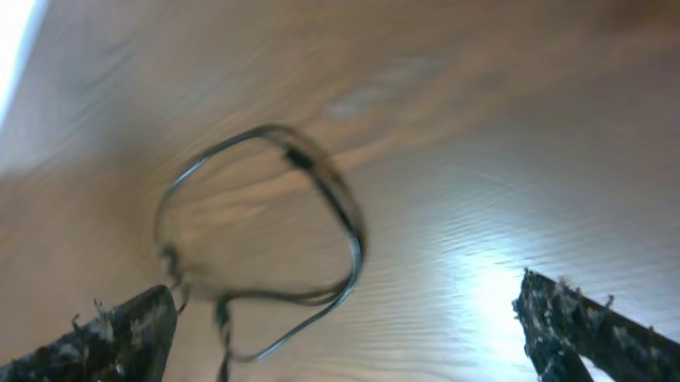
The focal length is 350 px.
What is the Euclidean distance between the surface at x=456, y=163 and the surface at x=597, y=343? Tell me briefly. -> Around 15.2 cm, point to point.
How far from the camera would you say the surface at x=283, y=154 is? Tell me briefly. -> Around 28.7 cm.
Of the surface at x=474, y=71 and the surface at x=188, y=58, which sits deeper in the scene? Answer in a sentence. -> That would be the surface at x=188, y=58.
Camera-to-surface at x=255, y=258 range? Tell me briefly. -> Close to 34.8 cm.
